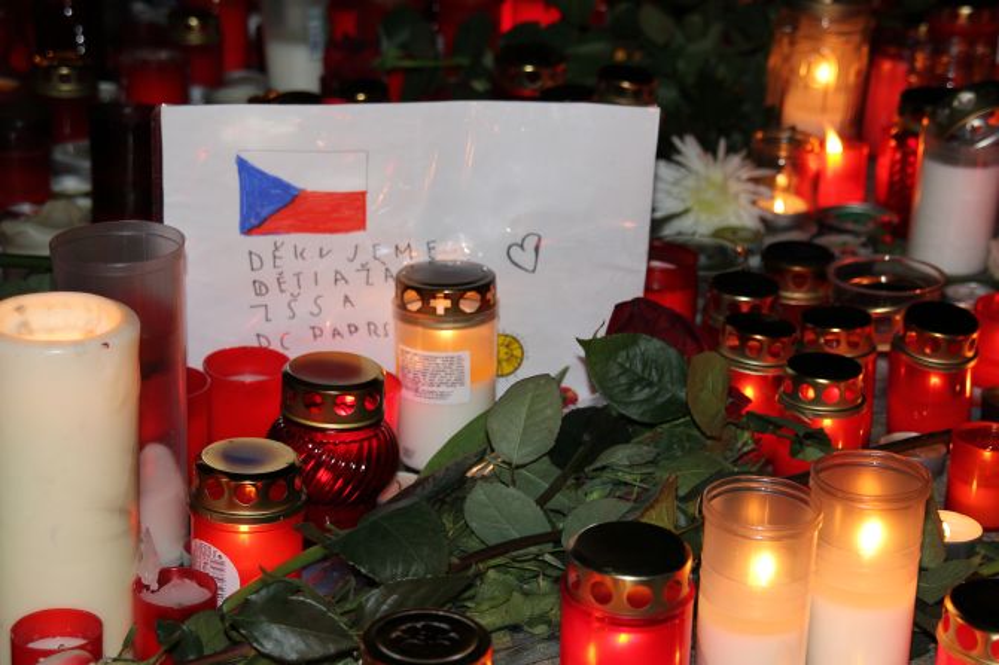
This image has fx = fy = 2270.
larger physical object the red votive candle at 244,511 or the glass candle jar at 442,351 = The glass candle jar
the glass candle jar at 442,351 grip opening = 0.06 m
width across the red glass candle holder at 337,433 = 0.07 m
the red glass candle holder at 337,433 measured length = 0.10 m
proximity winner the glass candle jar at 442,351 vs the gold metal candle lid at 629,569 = The gold metal candle lid
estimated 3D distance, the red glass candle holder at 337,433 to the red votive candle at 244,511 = 0.09 m
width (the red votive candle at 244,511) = 0.06 m
